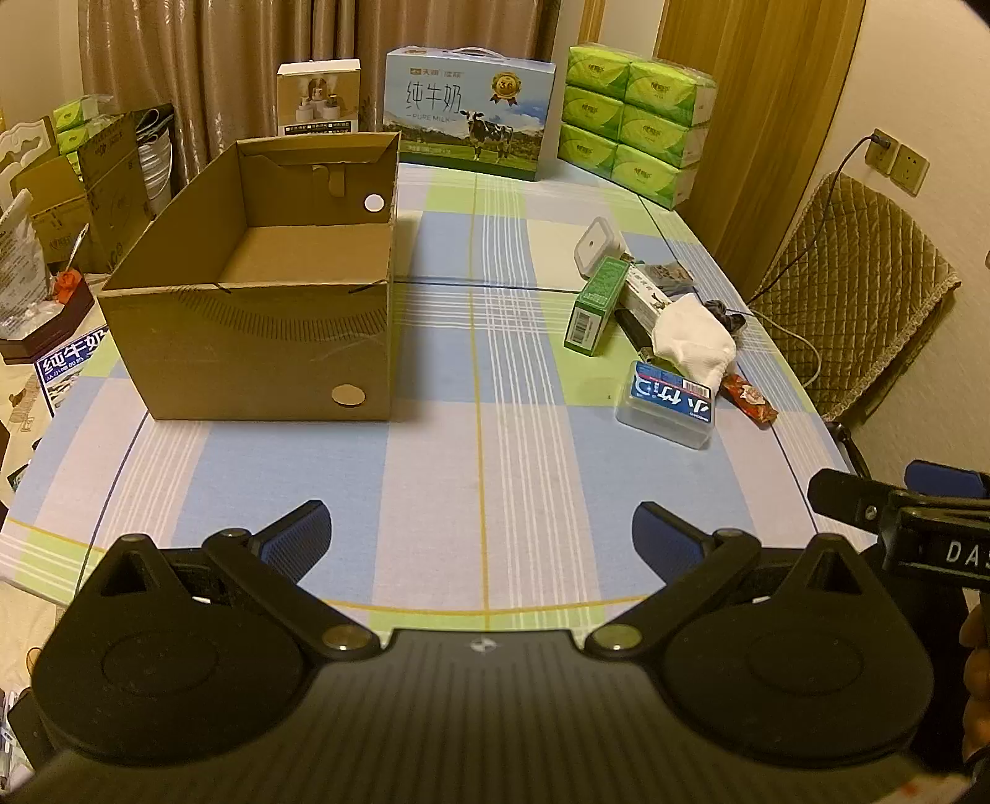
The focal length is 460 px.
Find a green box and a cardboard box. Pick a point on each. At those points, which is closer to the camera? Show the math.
Green box: pixel (596, 302), depth ≈ 41.0 cm
Cardboard box: pixel (249, 302), depth ≈ 25.6 cm
Depths: 25.6 < 41.0
Answer: cardboard box
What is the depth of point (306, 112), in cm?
58.7
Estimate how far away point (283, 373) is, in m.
0.303
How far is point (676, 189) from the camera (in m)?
0.701
